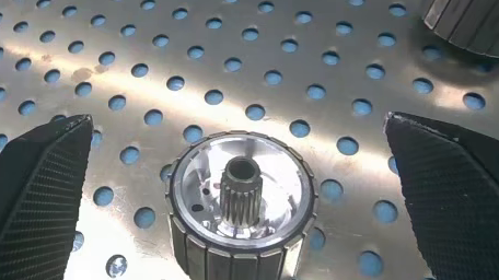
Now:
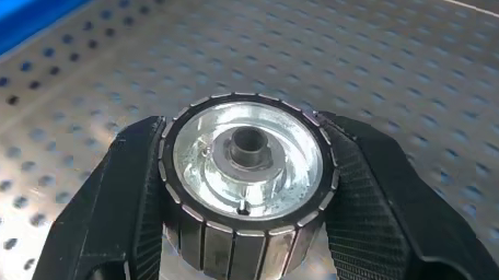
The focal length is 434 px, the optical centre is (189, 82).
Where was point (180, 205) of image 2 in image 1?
on the gripper
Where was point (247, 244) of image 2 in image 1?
on the gripper
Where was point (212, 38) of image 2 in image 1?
out of view
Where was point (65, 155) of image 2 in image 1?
out of view
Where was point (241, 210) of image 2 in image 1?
moved
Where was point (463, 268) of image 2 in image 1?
on the gripper
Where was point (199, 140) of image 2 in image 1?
moved
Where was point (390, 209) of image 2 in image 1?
on the gripper
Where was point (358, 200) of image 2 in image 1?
on the gripper
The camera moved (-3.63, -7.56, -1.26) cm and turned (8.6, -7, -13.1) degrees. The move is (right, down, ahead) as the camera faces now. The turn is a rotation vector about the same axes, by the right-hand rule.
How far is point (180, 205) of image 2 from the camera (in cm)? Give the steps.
Match in image 1: it moves with the camera, so can't triangulate
Depth by eye: about 7.6 cm
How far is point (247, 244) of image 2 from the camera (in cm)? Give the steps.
Match in image 1: it moves with the camera, so can't triangulate
Depth by eye: about 7.3 cm
